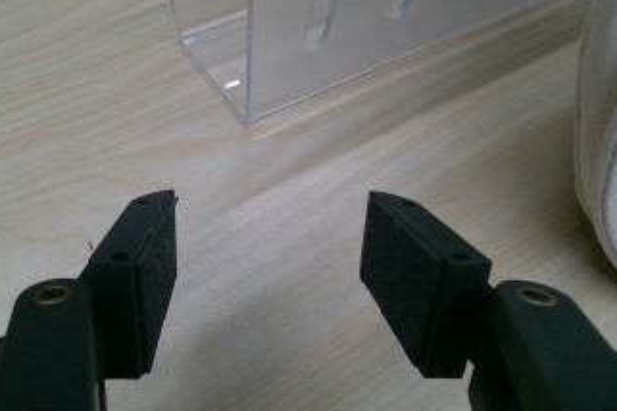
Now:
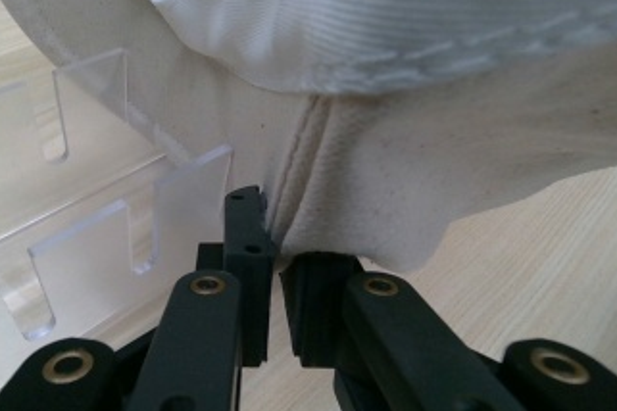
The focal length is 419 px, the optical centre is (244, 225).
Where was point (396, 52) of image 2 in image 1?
out of view
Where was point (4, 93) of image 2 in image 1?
out of view
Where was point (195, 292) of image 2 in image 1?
on the gripper
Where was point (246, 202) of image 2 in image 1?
moved
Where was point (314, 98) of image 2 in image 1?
moved
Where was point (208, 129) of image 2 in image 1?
out of view
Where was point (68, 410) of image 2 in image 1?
on the gripper
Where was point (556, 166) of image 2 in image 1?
out of view
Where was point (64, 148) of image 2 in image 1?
out of view
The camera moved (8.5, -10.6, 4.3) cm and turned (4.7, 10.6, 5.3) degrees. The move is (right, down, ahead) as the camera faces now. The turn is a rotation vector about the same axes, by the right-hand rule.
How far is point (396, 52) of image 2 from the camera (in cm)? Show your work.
In image 1: out of view, so can't triangulate
Depth ~ 6.4 cm
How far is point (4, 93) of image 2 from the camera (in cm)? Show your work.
In image 1: out of view, so can't triangulate
Depth ~ 14.1 cm
